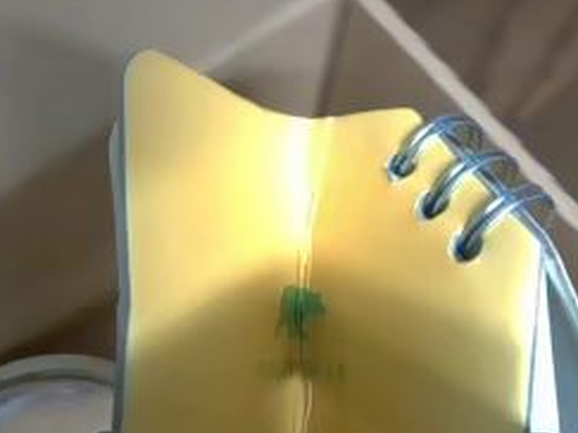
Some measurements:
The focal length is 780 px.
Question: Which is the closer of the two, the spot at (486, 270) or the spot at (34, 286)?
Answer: the spot at (486, 270)

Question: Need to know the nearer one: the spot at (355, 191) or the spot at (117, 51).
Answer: the spot at (355, 191)

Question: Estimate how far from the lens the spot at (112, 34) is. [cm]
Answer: 17.2 cm

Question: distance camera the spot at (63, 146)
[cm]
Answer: 15.7 cm

